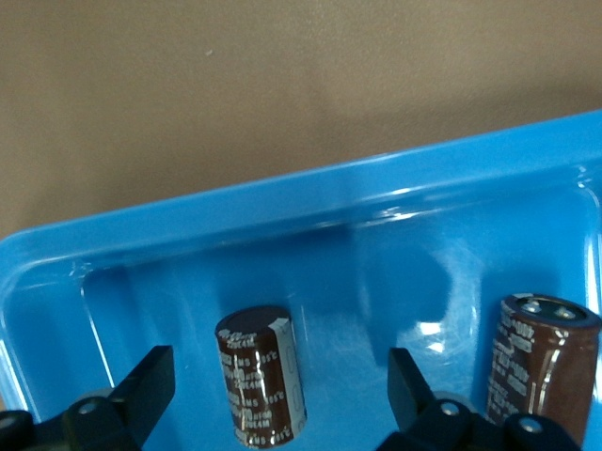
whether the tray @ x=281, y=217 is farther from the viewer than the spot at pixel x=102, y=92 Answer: Nope.
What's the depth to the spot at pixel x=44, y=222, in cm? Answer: 16.1
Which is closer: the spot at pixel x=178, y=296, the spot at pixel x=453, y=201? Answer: spot at pixel x=453, y=201
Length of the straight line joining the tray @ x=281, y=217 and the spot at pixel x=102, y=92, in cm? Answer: 9.5
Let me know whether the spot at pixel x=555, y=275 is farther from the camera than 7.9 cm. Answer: Yep.
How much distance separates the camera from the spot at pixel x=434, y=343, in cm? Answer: 15.1
